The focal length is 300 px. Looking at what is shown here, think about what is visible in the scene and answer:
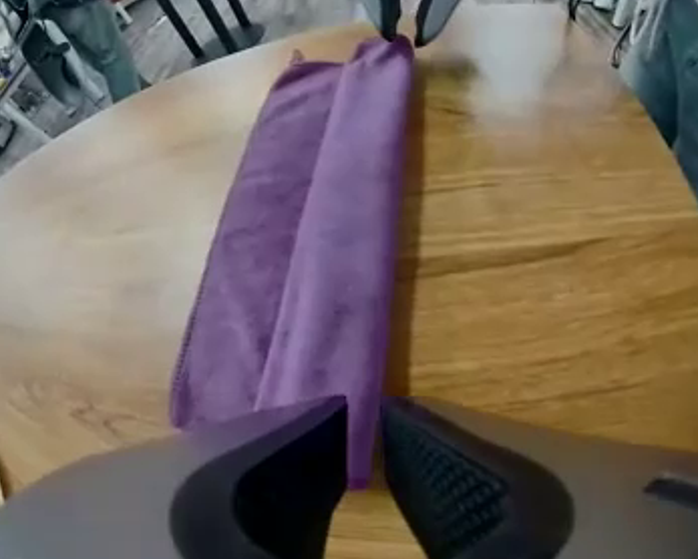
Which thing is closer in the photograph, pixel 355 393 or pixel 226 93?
pixel 355 393

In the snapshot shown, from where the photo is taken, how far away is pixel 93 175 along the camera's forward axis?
25.9cm

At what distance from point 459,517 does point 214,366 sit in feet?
0.443

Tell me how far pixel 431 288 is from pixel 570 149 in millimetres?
127

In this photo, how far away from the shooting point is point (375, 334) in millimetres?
136

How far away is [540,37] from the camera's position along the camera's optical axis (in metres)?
0.184

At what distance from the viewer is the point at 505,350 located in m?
0.127

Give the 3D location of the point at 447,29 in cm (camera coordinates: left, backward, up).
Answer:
(-8.6, -20.8, 22.2)

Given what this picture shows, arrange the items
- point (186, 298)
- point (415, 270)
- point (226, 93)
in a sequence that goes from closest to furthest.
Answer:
point (415, 270), point (186, 298), point (226, 93)

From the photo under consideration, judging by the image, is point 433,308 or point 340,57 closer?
point 433,308

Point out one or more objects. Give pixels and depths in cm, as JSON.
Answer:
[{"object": "towel", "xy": [308, 242], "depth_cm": 16.2}]

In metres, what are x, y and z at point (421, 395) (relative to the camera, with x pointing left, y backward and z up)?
(-0.032, -0.129, -0.052)

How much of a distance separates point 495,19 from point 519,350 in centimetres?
28.7

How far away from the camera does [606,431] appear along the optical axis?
0.339 feet

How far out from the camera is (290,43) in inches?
9.85

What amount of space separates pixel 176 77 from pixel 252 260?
0.969 feet

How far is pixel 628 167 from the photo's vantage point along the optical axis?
13.5 cm

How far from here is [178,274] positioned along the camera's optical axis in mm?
183
